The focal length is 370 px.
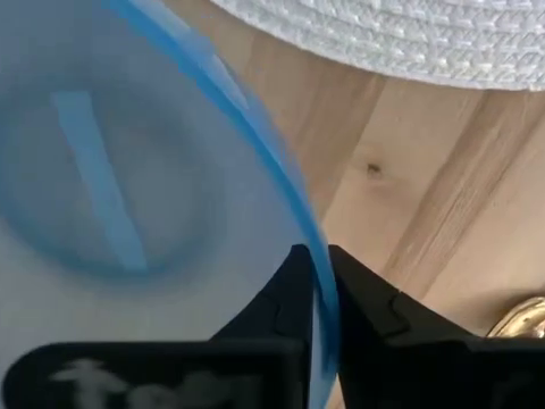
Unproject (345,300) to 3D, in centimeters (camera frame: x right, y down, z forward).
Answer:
(1.7, 2.2, 8.3)

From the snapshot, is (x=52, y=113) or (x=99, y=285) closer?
(x=52, y=113)

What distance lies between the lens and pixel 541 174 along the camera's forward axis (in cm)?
12.9

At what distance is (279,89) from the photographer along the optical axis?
0.390 ft

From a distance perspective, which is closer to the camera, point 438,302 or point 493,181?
point 493,181

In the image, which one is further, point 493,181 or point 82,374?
point 493,181

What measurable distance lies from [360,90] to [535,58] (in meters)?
0.053

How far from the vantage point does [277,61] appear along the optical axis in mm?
114

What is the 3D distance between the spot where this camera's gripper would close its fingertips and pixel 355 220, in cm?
4.1

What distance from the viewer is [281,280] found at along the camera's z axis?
83 millimetres

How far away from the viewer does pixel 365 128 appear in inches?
4.89

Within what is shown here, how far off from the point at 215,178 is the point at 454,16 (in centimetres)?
9.3

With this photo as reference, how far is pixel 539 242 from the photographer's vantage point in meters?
0.145

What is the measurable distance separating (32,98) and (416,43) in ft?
0.409

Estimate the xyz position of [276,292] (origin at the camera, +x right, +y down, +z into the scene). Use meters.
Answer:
(0.001, 0.018, 0.077)

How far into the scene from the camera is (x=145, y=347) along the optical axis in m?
0.036

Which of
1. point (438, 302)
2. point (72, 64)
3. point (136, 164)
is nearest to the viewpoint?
point (72, 64)

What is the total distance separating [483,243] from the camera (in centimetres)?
14.7

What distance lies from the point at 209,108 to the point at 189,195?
3.7 centimetres

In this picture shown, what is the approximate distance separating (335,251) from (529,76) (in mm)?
82

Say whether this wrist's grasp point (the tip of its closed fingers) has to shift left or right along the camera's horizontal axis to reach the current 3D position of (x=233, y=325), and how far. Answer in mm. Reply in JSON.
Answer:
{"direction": "left", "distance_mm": 22}

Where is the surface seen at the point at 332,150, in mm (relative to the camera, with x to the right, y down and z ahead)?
(21, -19, 129)

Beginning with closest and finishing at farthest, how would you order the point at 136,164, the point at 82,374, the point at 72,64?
the point at 82,374, the point at 72,64, the point at 136,164

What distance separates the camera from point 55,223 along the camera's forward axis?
6.09 inches

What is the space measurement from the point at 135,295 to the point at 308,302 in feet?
0.402

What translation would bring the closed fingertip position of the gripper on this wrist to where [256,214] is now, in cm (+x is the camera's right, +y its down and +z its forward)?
(-2.2, -1.4, 3.4)

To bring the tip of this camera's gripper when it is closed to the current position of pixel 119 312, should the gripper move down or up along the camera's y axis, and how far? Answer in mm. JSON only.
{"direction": "down", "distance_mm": 32}
